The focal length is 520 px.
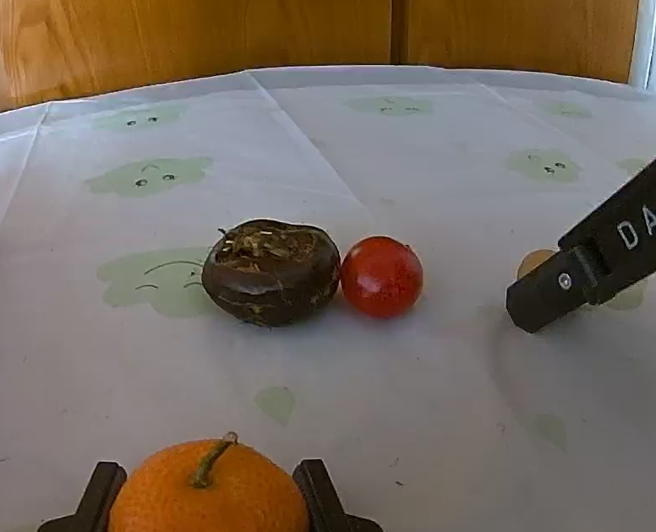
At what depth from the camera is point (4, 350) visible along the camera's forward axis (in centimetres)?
14.7

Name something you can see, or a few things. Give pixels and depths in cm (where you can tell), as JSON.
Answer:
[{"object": "dark brown water chestnut", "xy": [270, 274]}, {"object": "red tomato", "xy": [380, 278], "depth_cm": 16.8}]

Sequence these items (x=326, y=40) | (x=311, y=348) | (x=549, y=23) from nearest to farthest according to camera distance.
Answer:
(x=311, y=348)
(x=326, y=40)
(x=549, y=23)

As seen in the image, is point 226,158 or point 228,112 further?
point 228,112

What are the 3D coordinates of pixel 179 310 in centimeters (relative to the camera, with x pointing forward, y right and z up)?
(17.2, -5.1, -1.5)

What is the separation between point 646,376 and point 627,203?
0.107m

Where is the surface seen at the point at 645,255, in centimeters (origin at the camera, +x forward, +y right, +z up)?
(9.1, 6.5, 0.5)

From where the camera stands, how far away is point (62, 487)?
0.110m

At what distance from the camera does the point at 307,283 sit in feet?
0.533

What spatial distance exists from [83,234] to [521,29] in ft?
1.723

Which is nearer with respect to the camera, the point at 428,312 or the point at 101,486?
the point at 101,486

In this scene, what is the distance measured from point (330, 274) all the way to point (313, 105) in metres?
0.223

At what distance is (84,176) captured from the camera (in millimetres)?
259

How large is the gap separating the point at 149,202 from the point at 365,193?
0.104 metres

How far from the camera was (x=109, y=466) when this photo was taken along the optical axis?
95 mm

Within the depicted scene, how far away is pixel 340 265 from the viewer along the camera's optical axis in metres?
0.176

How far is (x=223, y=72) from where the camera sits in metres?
0.447

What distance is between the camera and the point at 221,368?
0.151m
